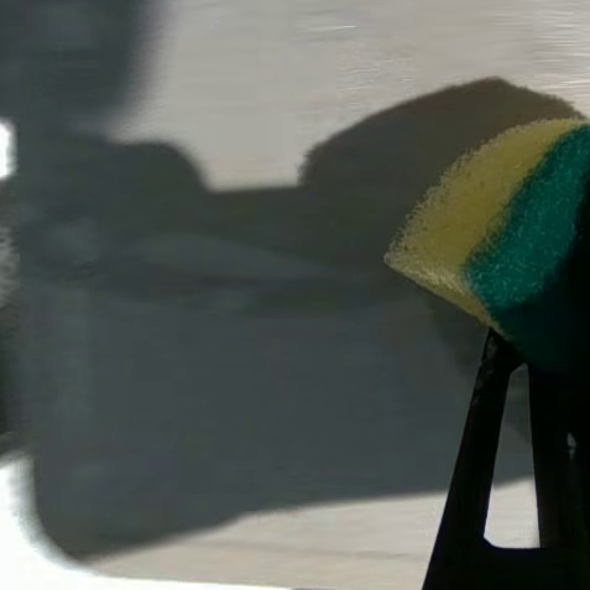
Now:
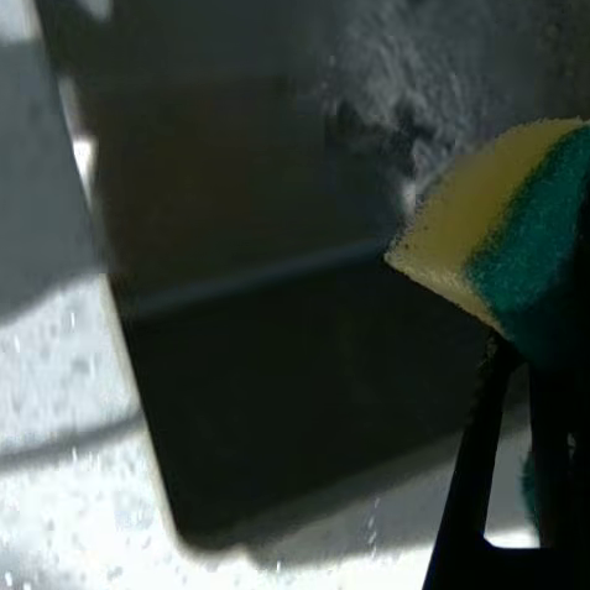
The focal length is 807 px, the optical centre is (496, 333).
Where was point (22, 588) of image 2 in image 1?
out of view
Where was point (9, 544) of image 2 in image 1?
out of view
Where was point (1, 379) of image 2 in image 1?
out of view
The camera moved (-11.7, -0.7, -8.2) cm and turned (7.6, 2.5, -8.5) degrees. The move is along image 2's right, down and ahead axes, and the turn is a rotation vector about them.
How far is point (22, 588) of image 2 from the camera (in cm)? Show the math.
Match in image 1: out of view, so can't triangulate
Depth by eye ≈ 22.2 cm
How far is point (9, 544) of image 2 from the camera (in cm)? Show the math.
Match in image 1: out of view, so can't triangulate
Depth by eye ≈ 21.8 cm
